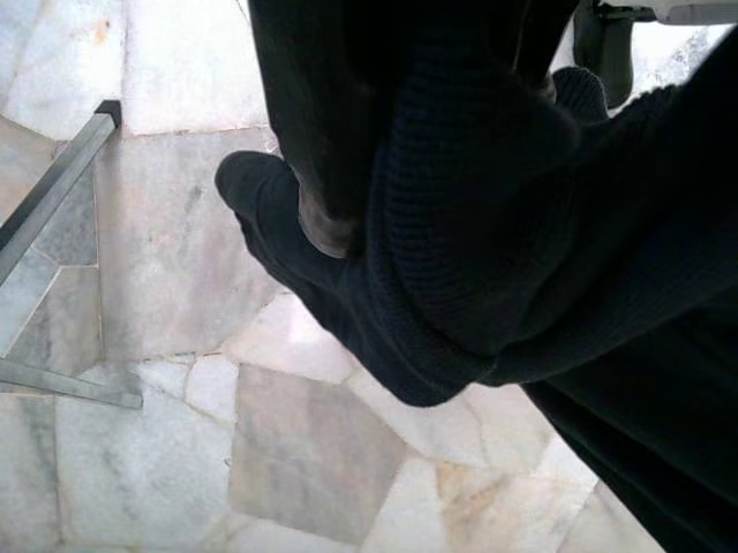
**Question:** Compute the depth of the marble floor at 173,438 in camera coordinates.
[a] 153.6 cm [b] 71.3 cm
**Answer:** [b] 71.3 cm

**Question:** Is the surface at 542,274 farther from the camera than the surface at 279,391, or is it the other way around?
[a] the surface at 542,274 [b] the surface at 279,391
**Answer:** [b] the surface at 279,391

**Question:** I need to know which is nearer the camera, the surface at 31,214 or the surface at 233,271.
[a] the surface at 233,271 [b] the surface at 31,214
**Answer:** [b] the surface at 31,214

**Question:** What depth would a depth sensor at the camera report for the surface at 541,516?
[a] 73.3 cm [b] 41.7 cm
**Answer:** [a] 73.3 cm

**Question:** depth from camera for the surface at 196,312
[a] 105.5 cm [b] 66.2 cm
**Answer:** [b] 66.2 cm

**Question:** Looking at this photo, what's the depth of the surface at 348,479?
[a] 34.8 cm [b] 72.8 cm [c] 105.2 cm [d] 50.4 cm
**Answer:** [b] 72.8 cm

